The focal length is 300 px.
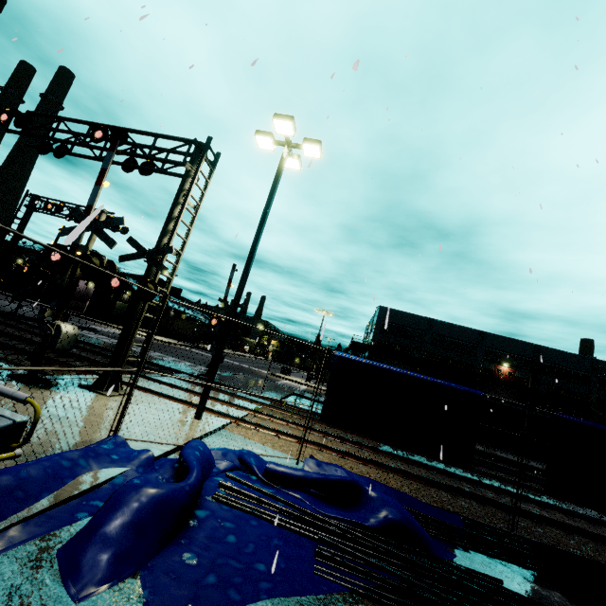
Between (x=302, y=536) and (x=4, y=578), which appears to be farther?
(x=302, y=536)

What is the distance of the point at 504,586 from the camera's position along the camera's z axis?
4691 millimetres

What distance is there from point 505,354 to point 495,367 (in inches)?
105

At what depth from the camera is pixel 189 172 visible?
34.6 feet

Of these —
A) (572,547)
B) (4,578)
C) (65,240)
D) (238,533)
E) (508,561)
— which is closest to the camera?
(65,240)

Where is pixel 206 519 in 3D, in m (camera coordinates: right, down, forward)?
(-1.42, 3.19, 4.47)

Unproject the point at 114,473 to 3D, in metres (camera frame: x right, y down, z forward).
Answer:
(-3.01, 2.73, 4.83)

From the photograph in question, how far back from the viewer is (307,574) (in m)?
3.96

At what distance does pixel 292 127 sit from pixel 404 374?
27.8 ft

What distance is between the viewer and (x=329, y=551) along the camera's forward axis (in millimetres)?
4586

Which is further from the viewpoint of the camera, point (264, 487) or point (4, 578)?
point (264, 487)

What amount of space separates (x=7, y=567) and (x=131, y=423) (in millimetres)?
4482

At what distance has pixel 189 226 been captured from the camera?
34.8ft

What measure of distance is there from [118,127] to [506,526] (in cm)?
1730

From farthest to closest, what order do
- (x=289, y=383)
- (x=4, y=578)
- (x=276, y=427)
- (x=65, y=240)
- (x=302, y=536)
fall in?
1. (x=289, y=383)
2. (x=276, y=427)
3. (x=302, y=536)
4. (x=4, y=578)
5. (x=65, y=240)

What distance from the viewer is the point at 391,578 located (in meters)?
4.40

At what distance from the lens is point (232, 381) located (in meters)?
20.3

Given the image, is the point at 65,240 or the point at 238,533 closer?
the point at 65,240

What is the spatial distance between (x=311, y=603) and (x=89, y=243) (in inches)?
386

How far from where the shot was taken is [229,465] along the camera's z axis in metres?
6.40

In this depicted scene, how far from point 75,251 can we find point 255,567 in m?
9.31

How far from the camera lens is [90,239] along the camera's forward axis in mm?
8883

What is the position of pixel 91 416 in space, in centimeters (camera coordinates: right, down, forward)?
(-487, 260, 697)
